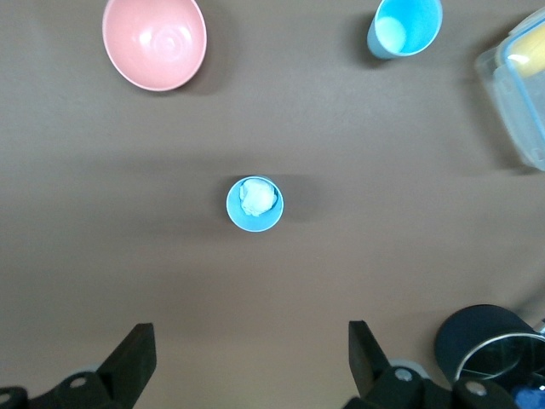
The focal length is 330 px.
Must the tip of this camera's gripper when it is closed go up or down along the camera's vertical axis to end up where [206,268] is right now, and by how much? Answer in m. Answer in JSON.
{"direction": "down", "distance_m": 0.046}

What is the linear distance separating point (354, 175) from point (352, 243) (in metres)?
0.111

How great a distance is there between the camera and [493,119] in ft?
1.572

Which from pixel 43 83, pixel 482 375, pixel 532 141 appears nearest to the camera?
pixel 532 141

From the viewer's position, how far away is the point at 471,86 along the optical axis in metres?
0.469

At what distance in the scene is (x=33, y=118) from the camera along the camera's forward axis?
1.647 ft

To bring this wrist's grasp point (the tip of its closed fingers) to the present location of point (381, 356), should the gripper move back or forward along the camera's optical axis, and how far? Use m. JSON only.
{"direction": "back", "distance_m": 0.047}

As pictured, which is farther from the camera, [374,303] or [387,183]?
[374,303]

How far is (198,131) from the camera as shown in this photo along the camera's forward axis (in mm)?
498

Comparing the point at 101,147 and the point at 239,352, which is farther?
the point at 239,352

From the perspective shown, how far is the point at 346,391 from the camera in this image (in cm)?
60.9

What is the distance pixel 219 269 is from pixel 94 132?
0.956ft

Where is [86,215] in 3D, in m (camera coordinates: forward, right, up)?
(0.538, -0.309, -0.015)

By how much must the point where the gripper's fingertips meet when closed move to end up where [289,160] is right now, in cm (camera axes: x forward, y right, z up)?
(34.1, 3.4, 12.9)

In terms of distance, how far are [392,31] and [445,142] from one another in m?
0.177

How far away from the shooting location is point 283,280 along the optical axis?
1.824 feet

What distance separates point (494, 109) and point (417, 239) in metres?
0.220

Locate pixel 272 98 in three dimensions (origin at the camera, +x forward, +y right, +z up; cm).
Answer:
(48.3, -0.2, 15.8)

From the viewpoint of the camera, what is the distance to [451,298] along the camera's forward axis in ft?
1.816

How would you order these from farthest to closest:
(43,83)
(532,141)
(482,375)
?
(482,375)
(43,83)
(532,141)

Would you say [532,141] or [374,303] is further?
[374,303]

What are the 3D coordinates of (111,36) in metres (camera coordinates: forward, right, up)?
(0.431, -0.215, 0.224)

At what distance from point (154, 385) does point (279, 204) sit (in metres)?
0.441

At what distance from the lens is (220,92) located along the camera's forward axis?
19.03 inches

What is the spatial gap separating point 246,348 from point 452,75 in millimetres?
552

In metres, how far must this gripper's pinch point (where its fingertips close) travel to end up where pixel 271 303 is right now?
0.418

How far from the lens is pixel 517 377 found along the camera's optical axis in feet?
1.778
